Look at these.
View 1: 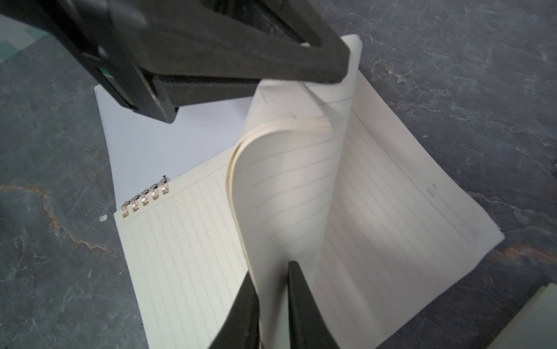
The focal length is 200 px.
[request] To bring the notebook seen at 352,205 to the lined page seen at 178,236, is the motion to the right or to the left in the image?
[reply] Left
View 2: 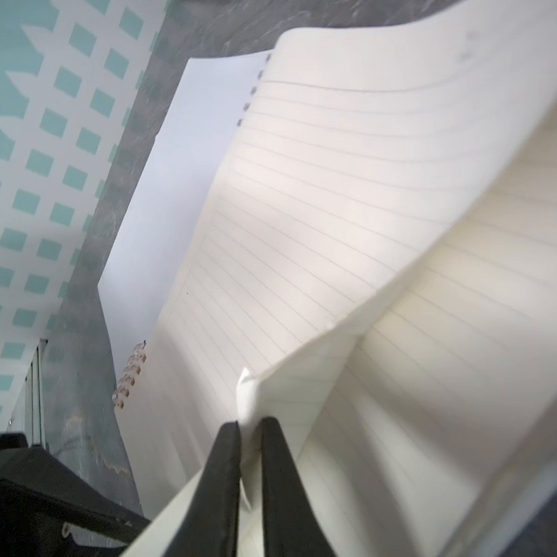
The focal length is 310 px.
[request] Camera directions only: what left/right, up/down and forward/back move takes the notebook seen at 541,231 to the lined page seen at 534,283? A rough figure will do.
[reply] 3 millimeters to the left, 13 millimeters down and 1 millimeter back
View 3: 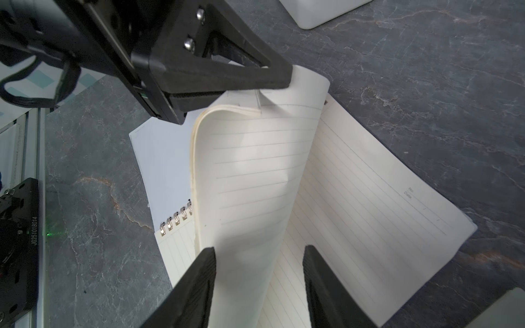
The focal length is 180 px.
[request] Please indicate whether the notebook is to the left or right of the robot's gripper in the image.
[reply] Right
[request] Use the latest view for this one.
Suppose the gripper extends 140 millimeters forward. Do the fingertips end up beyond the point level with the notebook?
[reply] Yes
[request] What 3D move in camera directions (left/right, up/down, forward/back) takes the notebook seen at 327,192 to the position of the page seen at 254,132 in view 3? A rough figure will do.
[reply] 79 millimeters to the left, 49 millimeters up and 90 millimeters back
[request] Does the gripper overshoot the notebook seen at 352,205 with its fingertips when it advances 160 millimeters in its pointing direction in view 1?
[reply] Yes
